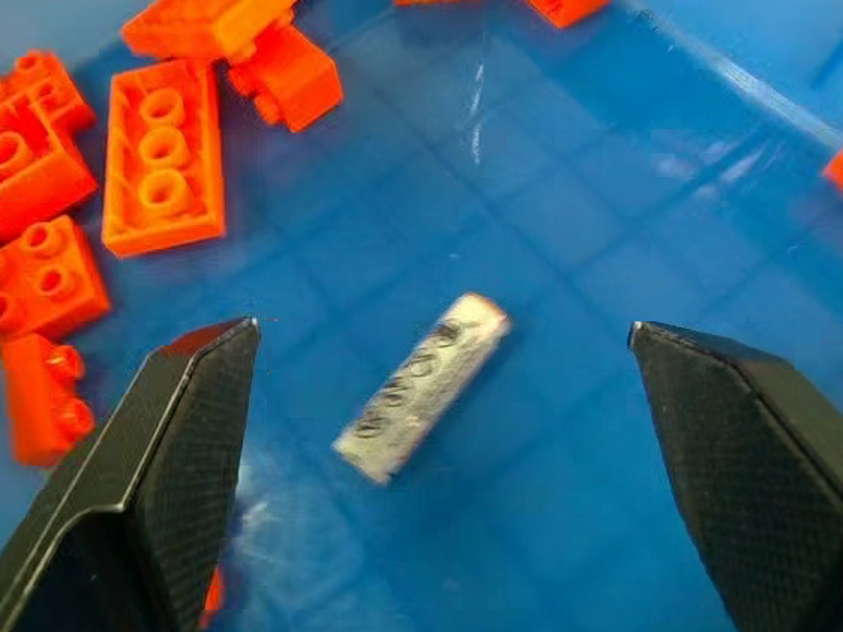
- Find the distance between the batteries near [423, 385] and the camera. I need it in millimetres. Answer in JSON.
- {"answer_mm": 138}
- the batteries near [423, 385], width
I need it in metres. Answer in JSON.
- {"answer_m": 0.015}
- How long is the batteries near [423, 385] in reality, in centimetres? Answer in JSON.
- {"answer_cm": 5.1}
